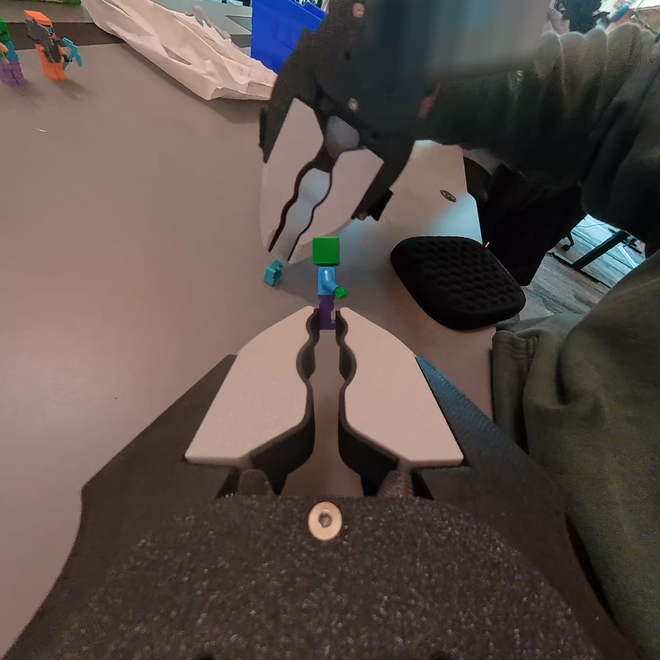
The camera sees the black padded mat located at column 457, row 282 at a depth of 30 centimeters.
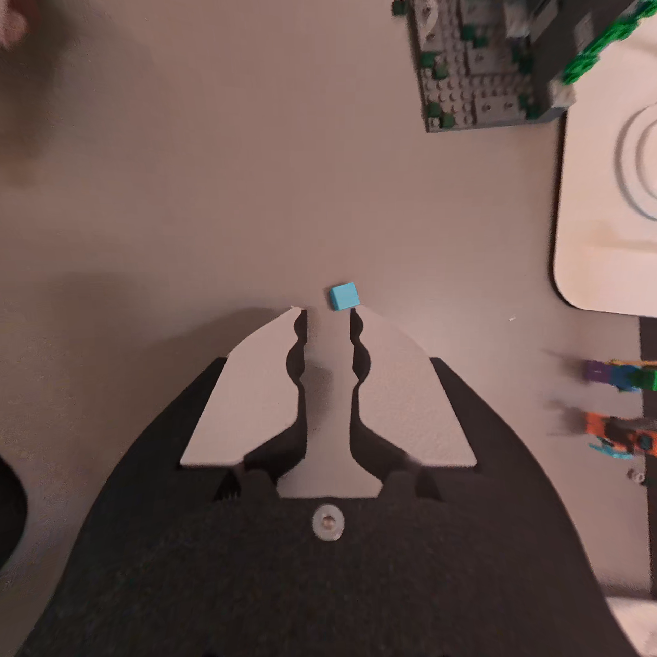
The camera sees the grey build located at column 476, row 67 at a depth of 18 centimeters.
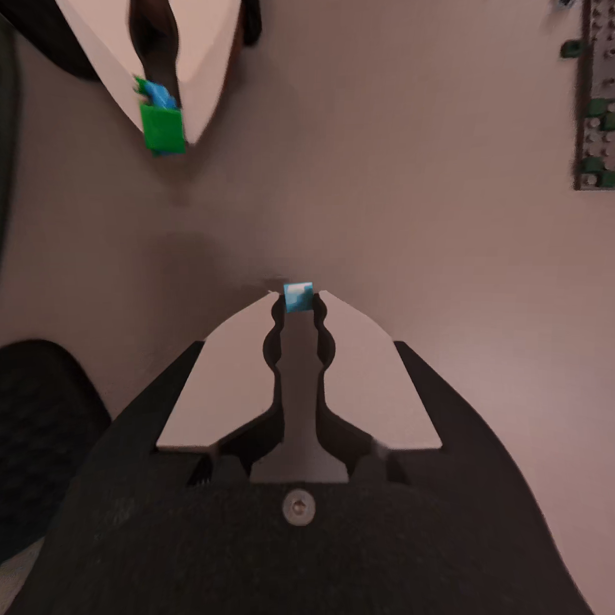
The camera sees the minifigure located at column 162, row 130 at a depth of 9 centimeters.
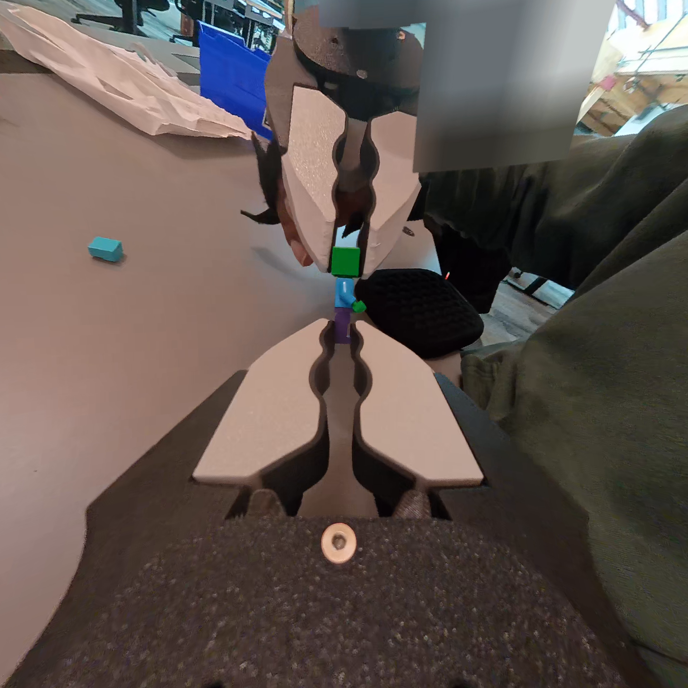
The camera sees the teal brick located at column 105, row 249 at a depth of 20 centimeters.
